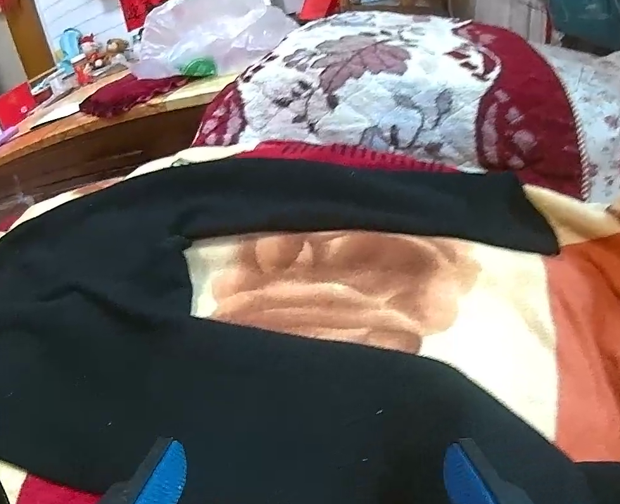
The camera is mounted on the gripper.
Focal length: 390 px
1. What's the distance from my viewpoint to the point at column 425, row 239? Tell me briefly.
About 27.5 centimetres from the camera.
2. What's the distance from my viewpoint to the point at column 500, row 98? Tell me briefly.
About 40.5 centimetres from the camera.
3. What's the distance from my viewpoint to the point at column 41, row 375? Tell me briefly.
About 20.8 centimetres from the camera.
4. What's the distance from my viewpoint to the point at column 316, row 80? Tell me briefly.
About 47.4 centimetres from the camera.
